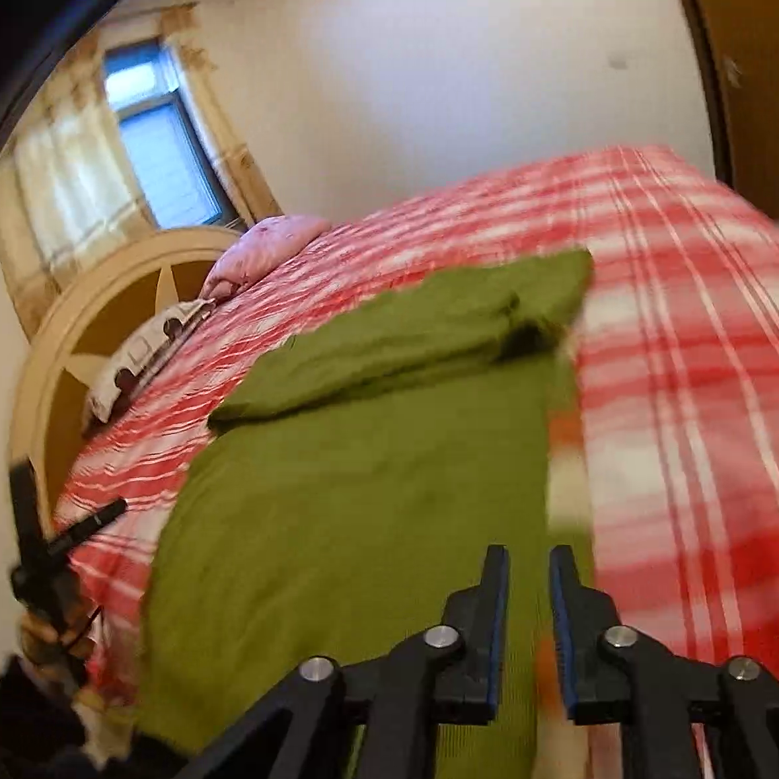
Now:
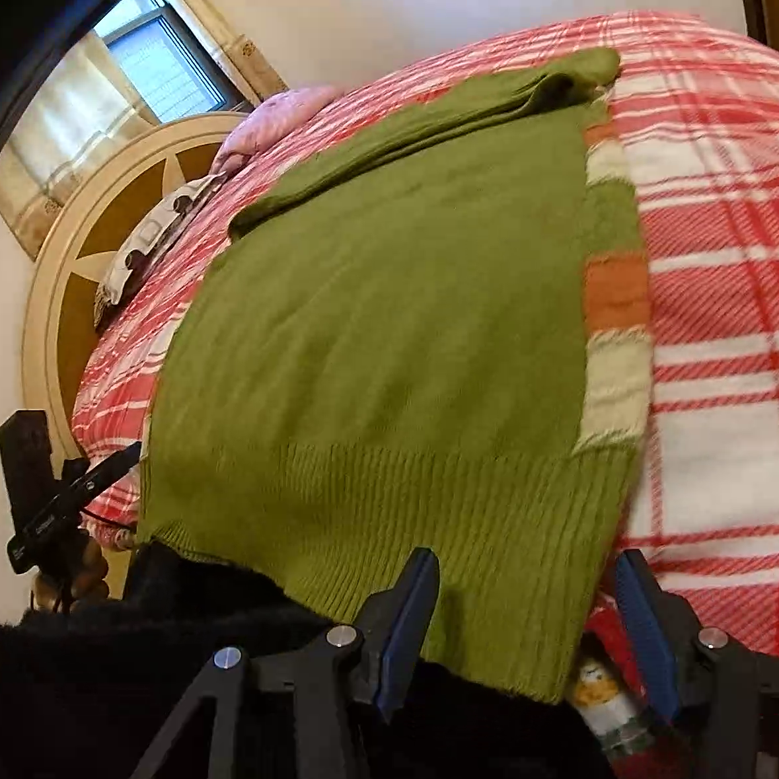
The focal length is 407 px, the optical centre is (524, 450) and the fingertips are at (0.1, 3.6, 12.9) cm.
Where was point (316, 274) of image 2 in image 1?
[294, 554]
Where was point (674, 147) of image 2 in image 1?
[638, 455]
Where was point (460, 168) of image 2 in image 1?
[426, 450]
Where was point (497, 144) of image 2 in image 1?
[462, 419]
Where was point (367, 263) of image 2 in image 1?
[342, 569]
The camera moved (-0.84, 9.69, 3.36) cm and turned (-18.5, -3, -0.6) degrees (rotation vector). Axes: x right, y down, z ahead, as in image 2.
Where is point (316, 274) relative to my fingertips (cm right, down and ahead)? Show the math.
Match in image 1: (294, 554)
Lens distortion: too large to triangulate
Estimated depth ≈ 20.9 cm
Right of the camera ≈ -12.8 cm
Down from the camera ≈ -10.8 cm
Offset = (right, down, depth) - fingertips = (-12.8, -10.8, 20.9) - (0.1, 3.6, 12.9) = (-12.9, -14.4, 8.0) cm
Between the fingers? no
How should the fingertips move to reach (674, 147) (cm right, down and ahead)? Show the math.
Match in image 1: (638, 455)
Lens distortion: too large to triangulate
Estimated depth ≈ 15.9 cm
Right of the camera ≈ 7.9 cm
Down from the camera ≈ -16.0 cm
Offset = (right, down, depth) - fingertips = (7.9, -16.0, 15.9) - (0.1, 3.6, 12.9) = (7.8, -19.6, 3.0) cm
Between the fingers? no
